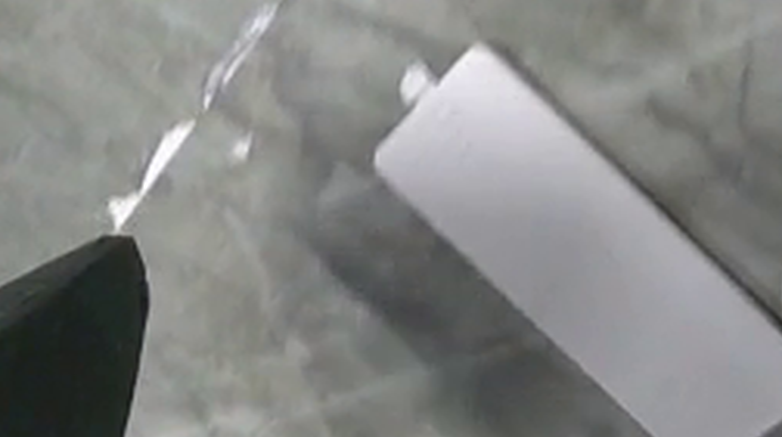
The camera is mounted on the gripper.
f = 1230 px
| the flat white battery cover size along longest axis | 0.06 metres |
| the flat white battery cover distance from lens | 0.16 metres |
